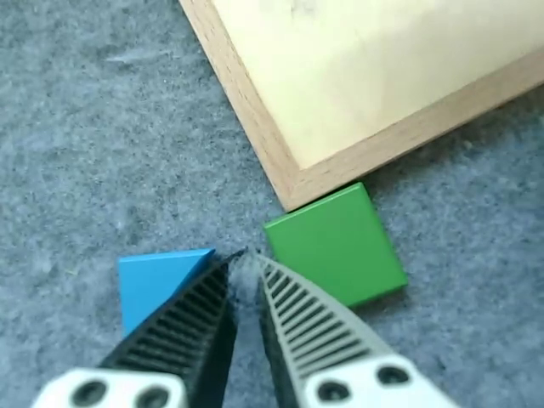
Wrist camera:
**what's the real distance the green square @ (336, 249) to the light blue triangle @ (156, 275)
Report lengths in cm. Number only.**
6.0

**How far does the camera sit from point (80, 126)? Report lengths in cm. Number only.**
14.8

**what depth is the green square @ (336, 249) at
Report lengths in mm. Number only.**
120

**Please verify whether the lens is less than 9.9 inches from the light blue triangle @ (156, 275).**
Yes.

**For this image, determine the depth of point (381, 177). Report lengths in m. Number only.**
0.128

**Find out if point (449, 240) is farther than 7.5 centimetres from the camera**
Yes.

